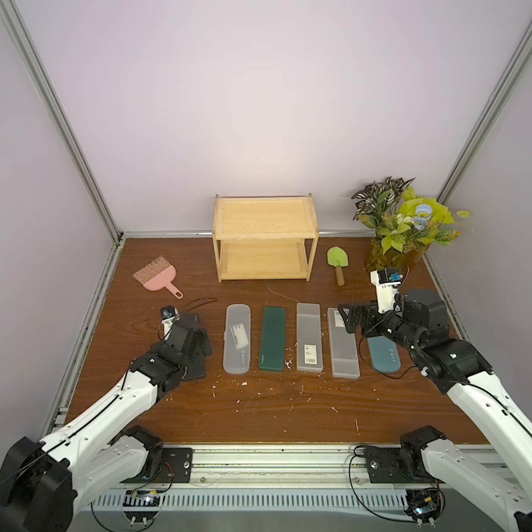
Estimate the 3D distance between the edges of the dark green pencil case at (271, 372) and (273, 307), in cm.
19.9
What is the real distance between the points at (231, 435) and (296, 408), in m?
0.18
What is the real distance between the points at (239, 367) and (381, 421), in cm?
38.8
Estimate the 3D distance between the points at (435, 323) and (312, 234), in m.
0.45
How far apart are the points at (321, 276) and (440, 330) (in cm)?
55.5
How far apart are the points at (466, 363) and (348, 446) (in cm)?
42.3
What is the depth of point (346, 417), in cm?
81.9
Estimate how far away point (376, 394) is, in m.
0.86
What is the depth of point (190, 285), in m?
1.09
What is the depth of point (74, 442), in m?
0.45
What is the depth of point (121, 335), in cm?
98.3
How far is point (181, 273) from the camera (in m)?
1.12
